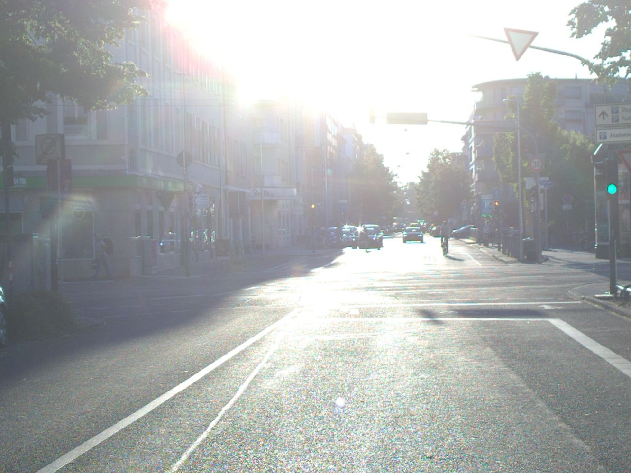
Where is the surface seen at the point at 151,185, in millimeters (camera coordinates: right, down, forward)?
(-6122, -1911, 60635)

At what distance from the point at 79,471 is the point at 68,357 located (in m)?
11.1

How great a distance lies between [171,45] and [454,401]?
54.2m

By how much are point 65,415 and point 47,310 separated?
12.4 metres

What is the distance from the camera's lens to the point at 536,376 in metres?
17.0

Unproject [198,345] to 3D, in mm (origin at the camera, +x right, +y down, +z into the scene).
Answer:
(-1615, 1503, 22505)

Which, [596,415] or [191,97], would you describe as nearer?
[596,415]

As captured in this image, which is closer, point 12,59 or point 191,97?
point 12,59

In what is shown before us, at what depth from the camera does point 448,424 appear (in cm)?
1275

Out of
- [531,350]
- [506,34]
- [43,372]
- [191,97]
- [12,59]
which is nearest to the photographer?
[43,372]

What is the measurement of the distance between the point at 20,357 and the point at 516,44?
1829cm

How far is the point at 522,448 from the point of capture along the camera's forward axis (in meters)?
11.5

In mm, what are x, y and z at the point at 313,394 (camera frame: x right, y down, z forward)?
(-16, 1472, 15218)

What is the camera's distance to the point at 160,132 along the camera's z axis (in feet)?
211

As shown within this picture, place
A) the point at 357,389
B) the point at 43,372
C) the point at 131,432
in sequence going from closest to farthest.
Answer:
the point at 131,432, the point at 357,389, the point at 43,372

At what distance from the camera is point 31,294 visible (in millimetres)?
26813

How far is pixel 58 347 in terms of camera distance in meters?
23.5

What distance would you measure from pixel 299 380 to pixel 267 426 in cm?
385

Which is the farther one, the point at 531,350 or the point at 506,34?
the point at 506,34

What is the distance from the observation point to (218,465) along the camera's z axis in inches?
408

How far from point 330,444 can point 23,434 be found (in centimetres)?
249

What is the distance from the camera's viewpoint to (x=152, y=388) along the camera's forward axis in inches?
635

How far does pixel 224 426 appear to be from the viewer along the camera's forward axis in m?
12.7
